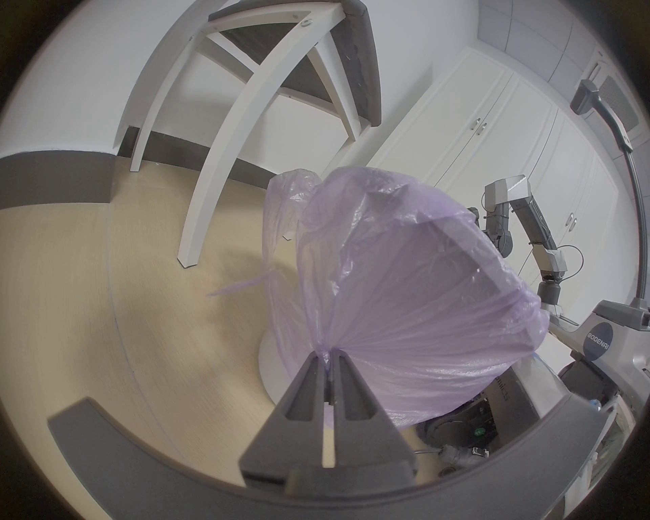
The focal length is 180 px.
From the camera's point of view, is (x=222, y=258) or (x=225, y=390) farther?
(x=222, y=258)

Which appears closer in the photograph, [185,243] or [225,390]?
[225,390]

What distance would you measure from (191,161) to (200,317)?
586 millimetres

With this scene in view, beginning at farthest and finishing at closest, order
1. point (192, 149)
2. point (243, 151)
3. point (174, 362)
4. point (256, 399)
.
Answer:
point (243, 151) > point (192, 149) > point (256, 399) > point (174, 362)

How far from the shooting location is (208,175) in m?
0.172

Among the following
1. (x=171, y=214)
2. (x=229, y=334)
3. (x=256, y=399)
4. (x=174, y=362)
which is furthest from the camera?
(x=171, y=214)

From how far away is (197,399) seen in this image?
12.1cm

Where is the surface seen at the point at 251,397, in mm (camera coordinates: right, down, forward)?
(-82, 154, 158)

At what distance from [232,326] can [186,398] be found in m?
0.111

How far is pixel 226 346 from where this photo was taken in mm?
188

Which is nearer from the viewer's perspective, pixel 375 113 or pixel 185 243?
pixel 185 243

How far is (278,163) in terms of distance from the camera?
2.558ft

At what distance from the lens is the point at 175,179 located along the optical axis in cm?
38.4

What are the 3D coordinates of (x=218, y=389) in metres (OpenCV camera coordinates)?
(-0.113, 0.137, 0.143)

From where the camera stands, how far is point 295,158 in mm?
834

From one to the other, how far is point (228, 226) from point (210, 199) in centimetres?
21.8

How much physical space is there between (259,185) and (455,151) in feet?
3.524

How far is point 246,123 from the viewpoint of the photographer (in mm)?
154

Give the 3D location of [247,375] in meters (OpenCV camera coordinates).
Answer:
(-0.092, 0.137, 0.177)

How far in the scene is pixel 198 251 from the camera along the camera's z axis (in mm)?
232

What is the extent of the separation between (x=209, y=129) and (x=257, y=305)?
0.610 metres

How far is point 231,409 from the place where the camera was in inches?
5.29

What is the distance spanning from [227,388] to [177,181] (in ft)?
1.749
